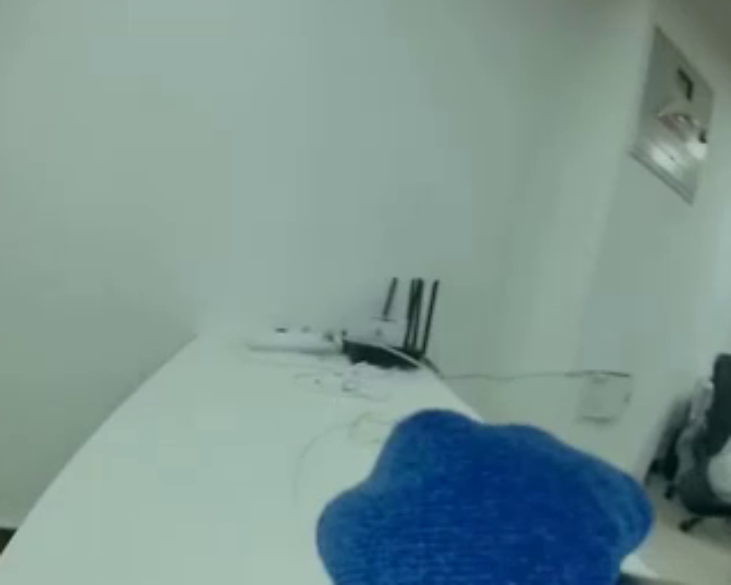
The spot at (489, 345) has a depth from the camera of 1149mm.
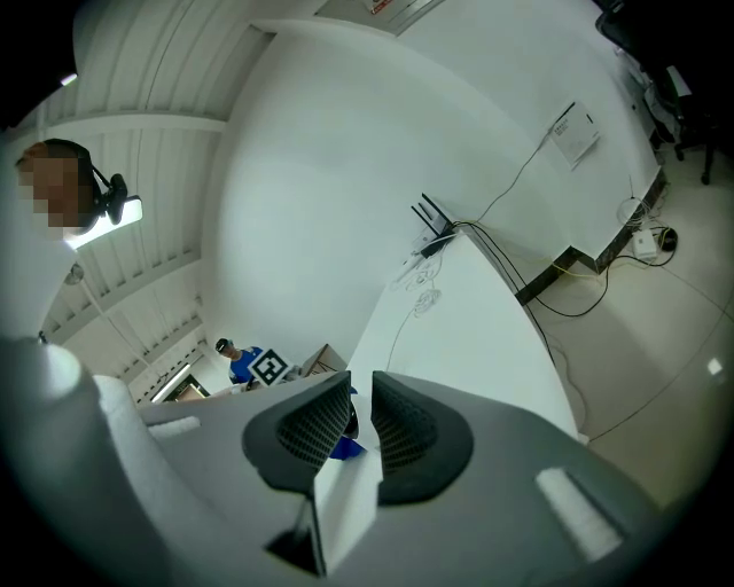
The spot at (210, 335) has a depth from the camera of 2686mm.
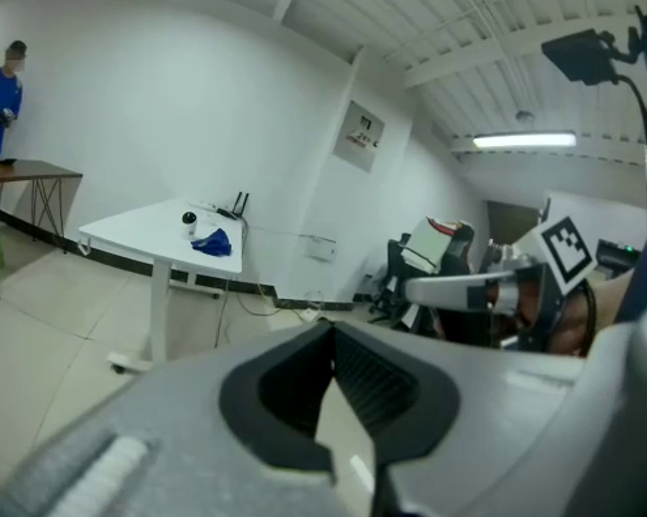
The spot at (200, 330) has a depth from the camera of 1204mm.
